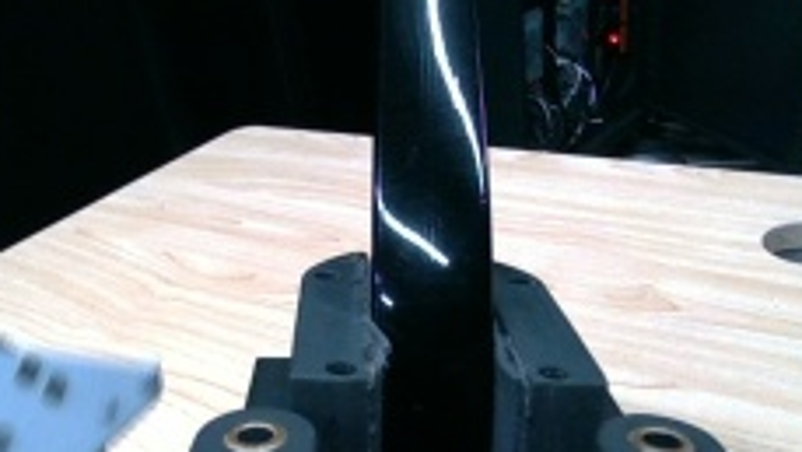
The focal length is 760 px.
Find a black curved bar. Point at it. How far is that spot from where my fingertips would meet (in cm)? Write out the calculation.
Where the fingertips would meet: pixel (412, 341), depth: about 11.2 cm
Black curved bar: pixel (432, 229), depth: about 9.0 cm
Forward = object depth - fingertip depth = 9.0 - 11.2 = -2.2 cm
Right of the fingertips: about 0.1 cm
Down from the fingertips: about -1.5 cm
Straight-line distance = sqrt(forward^2 + right^2 + down^2) = sqrt((-2.2)^2 + 0.1^2 + (-1.5)^2) = 2.7 cm
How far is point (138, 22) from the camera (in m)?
1.335
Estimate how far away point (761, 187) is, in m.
0.486
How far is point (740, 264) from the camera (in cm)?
41.7
